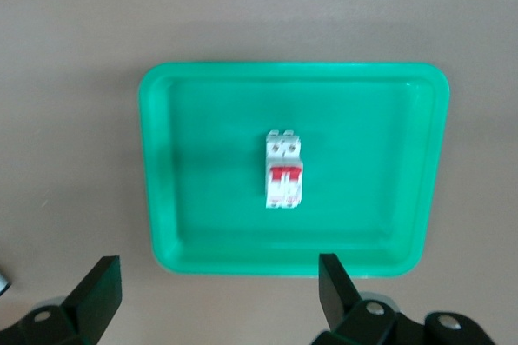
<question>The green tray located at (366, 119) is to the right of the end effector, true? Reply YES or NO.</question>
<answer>YES</answer>
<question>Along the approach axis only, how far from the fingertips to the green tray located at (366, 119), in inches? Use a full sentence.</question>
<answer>To be level with the green tray located at (366, 119), the gripper must still advance 9.1 in.</answer>
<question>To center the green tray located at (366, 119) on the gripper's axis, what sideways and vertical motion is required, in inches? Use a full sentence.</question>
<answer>To center the green tray located at (366, 119) on the tool axis, the gripper moves 6.2 in right and 2.1 in up.</answer>
